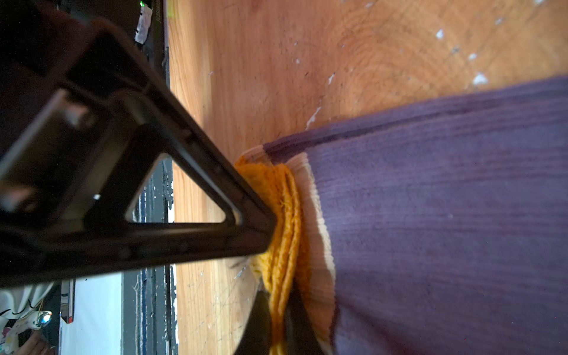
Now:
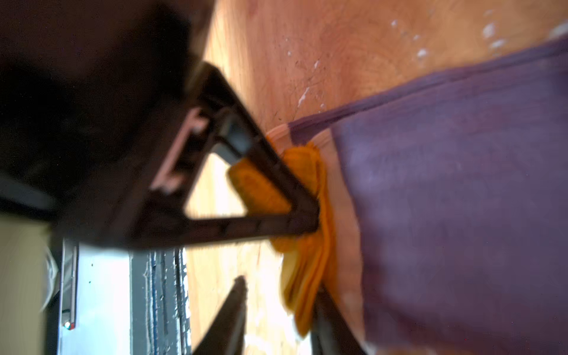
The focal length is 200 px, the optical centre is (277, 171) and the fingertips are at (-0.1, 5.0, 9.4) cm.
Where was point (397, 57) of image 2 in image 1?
[441, 81]
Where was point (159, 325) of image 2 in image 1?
[148, 343]
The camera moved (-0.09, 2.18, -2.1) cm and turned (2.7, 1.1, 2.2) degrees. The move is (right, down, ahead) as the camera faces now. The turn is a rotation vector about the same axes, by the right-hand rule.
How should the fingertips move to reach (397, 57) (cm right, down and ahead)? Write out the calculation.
In image 1: (441, 81)
Lens distortion: small
Without the rotation = (441, 81) rotated by (-2.7, -1.1, -2.2) degrees = (428, 87)
Shift in x = 428 - 397 = 31 px
Pixels from centre = 428 - 277 = 151 px
Depth = (focal length · move right - pixels from centre · move ahead) / shift = (200 · (-0.09) - 151 · (-2.1)) / 31 = (-18 - (-317.1)) / 31 = 299.1 / 31 = 9.6 cm
Right of the camera ≈ 5.8 cm
Down from the camera ≈ -5.2 cm
From the fingertips = (right, down, depth) - fingertips = (5.8, -5.2, 9.6) - (-0.1, 5.0, 9.4) = (5.9, -10.2, 0.2) cm
If I closed now, would that point be between the fingertips? no
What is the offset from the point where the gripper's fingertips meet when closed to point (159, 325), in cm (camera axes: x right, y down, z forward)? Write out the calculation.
In image 1: (148, 343)
Lens distortion: small
Without the rotation = (148, 343) rotated by (-2.7, -1.1, -2.2) degrees = (144, 368)
Shift in y = 368 - 325 = 43 px
Pixels from centre = 368 - 171 = 197 px
Depth = (focal length · move down - pixels from centre · move ahead) / shift = (200 · 2.18 - 197 · (-2.1)) / 43 = (436 - (-413.7)) / 43 = 849.7 / 43 = 19.8 cm
Right of the camera ≈ -11.8 cm
Down from the camera ≈ 14.3 cm
From the fingertips = (right, down, depth) - fingertips = (-11.8, 14.3, 19.8) - (-0.1, 5.0, 9.4) = (-11.7, 9.3, 10.4) cm
If I closed now, would that point be between the fingertips? no
